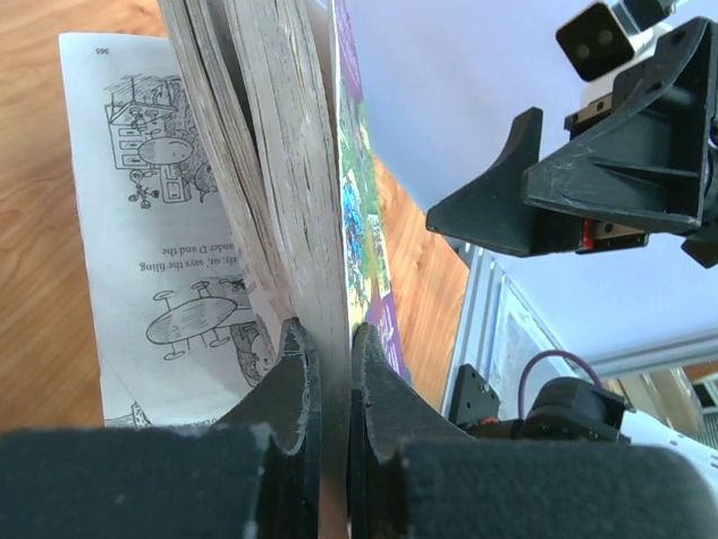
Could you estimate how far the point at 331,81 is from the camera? About 13.0 cm.
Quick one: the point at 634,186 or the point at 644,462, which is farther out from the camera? The point at 634,186.
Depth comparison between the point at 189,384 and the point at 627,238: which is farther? The point at 627,238.
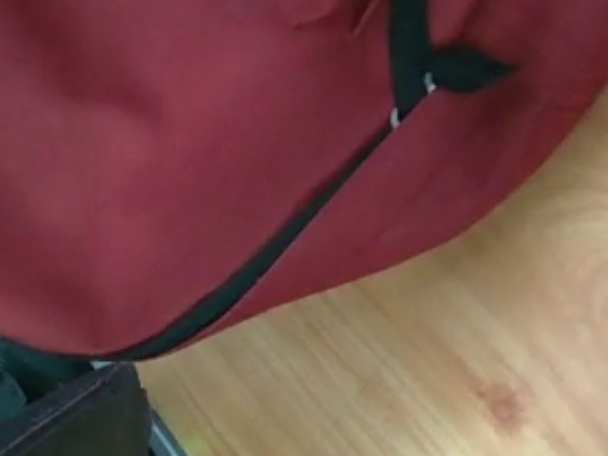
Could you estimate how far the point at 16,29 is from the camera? About 35.9 cm.
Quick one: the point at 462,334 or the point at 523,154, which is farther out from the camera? The point at 462,334.
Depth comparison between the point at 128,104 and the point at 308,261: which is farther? The point at 128,104.
